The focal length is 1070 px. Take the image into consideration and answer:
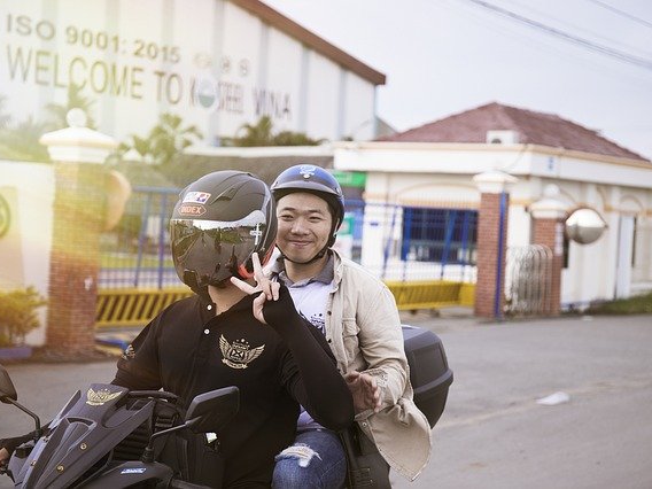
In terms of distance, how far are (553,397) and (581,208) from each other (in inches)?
472

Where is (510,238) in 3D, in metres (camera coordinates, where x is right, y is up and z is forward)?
(3.95, 0.14, 22.92)

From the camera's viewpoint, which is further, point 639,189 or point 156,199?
point 639,189

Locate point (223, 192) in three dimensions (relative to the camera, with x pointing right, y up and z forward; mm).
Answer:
(-290, 148, 3033)

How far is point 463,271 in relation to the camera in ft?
66.0

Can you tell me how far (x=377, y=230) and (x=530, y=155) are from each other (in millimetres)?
5427

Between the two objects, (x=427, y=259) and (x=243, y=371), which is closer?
(x=243, y=371)

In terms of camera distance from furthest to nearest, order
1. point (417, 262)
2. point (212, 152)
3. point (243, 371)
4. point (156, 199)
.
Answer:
point (212, 152) → point (417, 262) → point (156, 199) → point (243, 371)

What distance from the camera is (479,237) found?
19.3 meters

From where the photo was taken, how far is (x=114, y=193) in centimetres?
1184

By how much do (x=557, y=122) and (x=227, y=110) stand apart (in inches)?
875

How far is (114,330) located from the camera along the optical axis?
43.6 feet

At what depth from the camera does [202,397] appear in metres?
2.62

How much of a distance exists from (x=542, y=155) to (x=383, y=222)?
6.03 metres

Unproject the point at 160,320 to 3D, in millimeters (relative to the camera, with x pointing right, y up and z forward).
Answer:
(-495, -228, 3210)

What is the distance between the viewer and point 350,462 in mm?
3523

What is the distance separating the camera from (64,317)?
37.0ft

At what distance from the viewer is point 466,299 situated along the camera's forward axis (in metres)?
20.0

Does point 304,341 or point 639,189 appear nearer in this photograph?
point 304,341

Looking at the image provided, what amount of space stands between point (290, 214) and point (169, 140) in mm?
38850

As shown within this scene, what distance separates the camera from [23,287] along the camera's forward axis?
11284mm

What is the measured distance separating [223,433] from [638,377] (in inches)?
408

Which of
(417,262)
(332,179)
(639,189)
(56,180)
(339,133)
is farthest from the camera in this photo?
(339,133)
